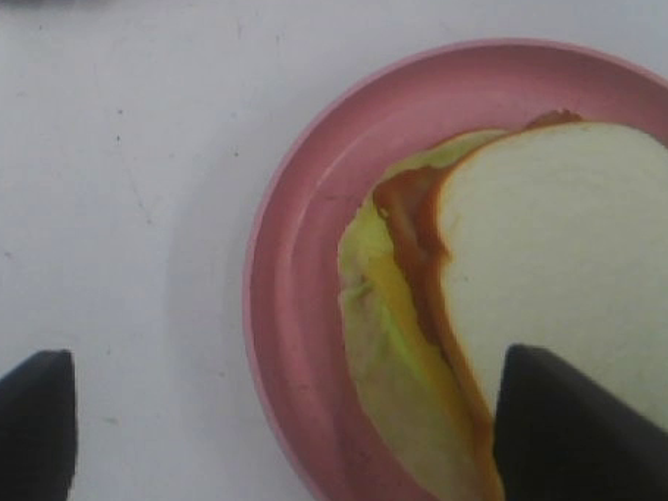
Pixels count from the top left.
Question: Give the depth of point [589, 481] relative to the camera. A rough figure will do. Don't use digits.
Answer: Nine centimetres

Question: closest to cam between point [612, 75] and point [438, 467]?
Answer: Point [438, 467]

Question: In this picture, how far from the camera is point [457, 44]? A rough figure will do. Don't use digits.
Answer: Thirty centimetres

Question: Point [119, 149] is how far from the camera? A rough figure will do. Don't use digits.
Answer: Thirty-two centimetres

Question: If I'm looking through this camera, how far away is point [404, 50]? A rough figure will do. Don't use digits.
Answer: Thirty-four centimetres

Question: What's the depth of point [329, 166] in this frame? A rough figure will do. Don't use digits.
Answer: Thirty-one centimetres

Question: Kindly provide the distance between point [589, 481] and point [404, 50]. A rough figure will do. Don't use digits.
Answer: Twenty-seven centimetres

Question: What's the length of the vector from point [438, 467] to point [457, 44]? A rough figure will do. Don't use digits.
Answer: Sixteen centimetres

